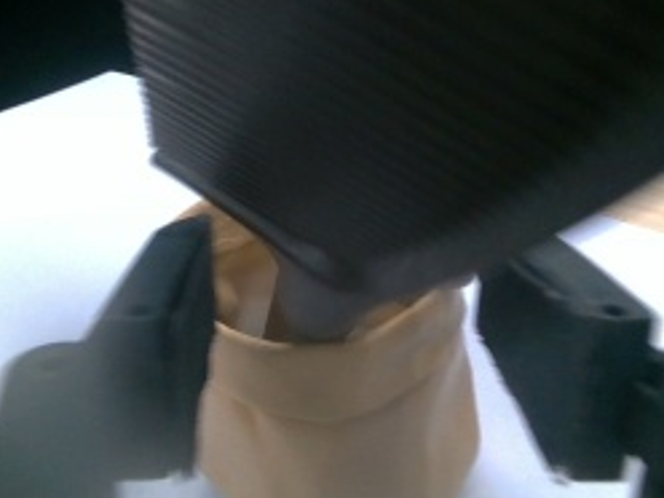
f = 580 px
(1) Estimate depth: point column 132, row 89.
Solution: 0.474 metres
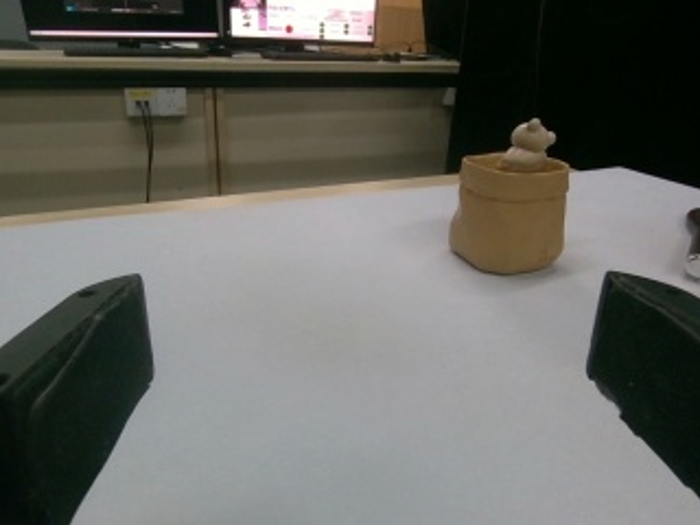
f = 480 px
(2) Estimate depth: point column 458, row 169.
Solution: 1.591 metres
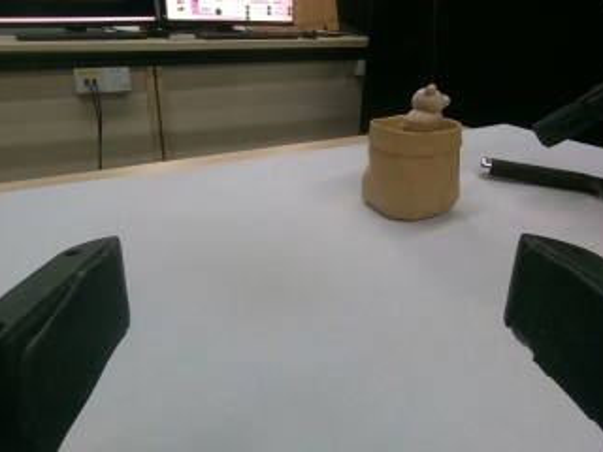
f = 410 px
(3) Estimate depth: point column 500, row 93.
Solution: 1.234 metres
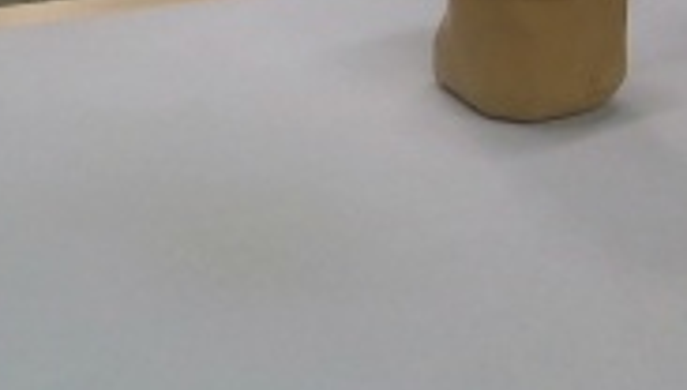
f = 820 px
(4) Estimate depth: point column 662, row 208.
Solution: 0.313 metres
